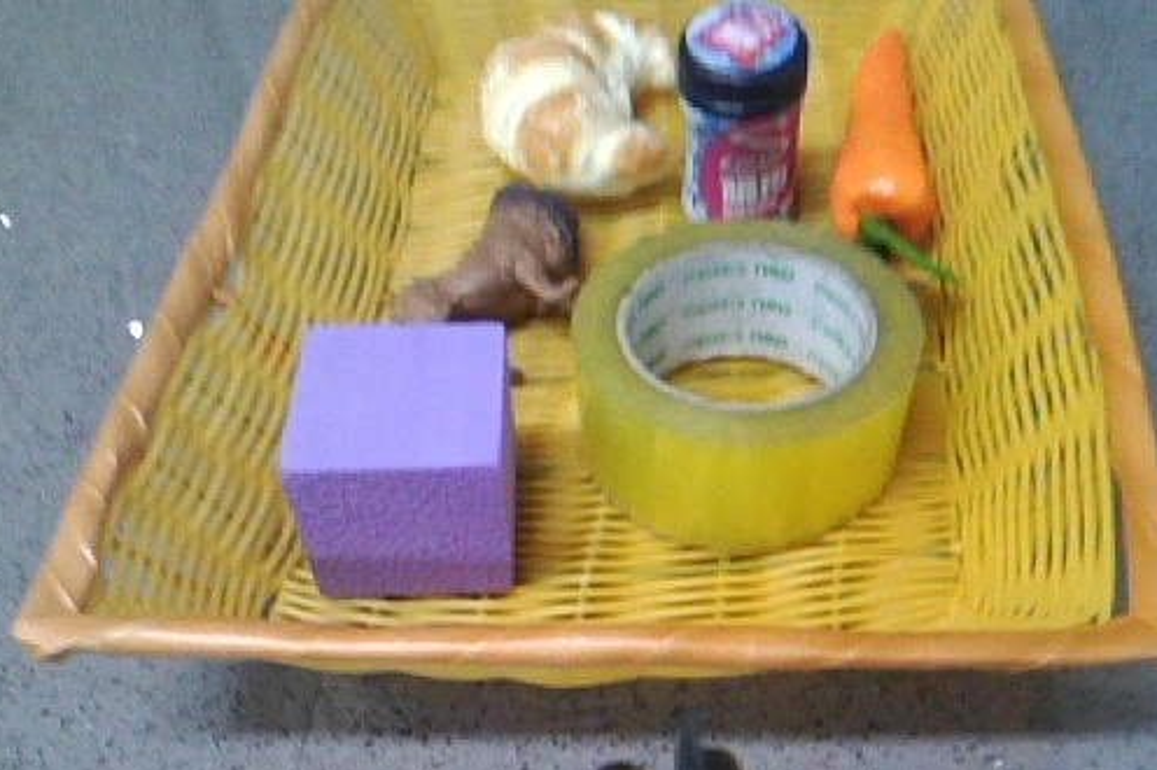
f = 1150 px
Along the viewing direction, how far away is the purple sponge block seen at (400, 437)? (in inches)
approximately 12.4in
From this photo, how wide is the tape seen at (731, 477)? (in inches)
approximately 3.9in
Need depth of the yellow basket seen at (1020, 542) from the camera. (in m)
approximately 0.335m
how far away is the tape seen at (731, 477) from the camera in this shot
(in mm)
approximately 336mm
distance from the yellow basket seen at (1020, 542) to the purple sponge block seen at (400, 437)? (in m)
approximately 0.180m
